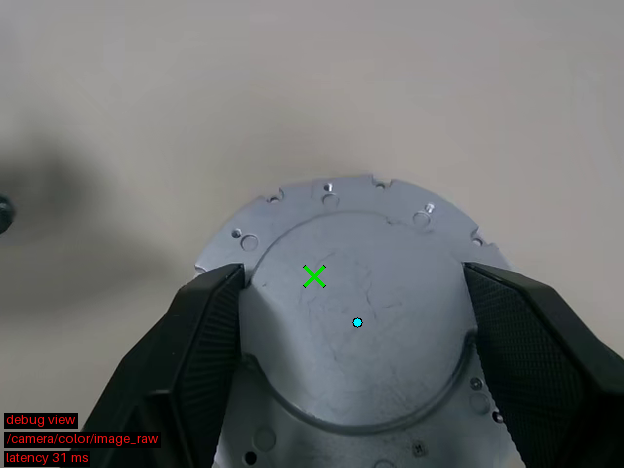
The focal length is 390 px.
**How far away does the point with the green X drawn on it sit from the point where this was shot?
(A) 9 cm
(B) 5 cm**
(A) 9 cm

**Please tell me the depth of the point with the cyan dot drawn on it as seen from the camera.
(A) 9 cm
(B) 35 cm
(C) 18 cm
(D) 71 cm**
(A) 9 cm

